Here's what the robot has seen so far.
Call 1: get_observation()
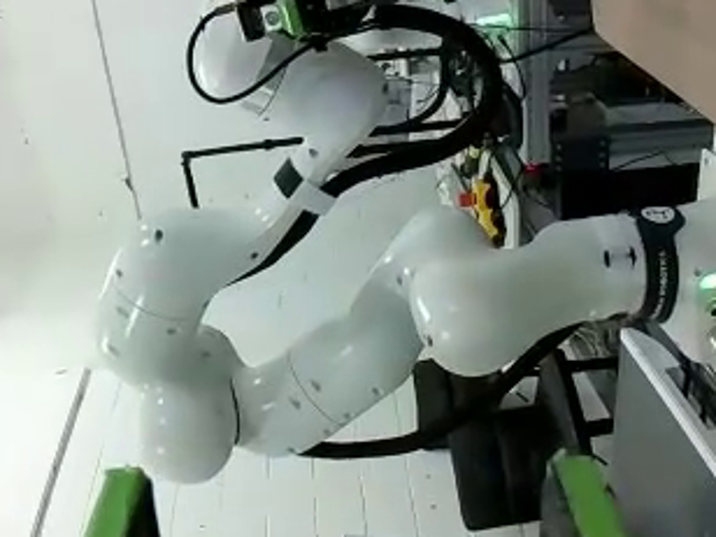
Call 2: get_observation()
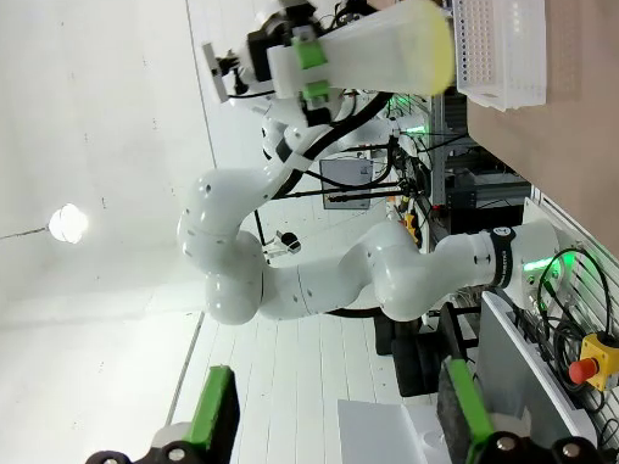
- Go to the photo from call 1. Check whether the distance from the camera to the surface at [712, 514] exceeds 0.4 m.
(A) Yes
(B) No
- A
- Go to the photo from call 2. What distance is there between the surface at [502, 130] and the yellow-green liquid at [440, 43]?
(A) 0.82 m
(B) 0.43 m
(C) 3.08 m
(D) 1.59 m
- B
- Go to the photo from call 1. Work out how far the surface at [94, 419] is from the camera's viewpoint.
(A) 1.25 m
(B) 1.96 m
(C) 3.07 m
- C
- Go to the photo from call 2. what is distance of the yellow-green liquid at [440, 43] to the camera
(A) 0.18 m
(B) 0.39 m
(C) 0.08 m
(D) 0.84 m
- B
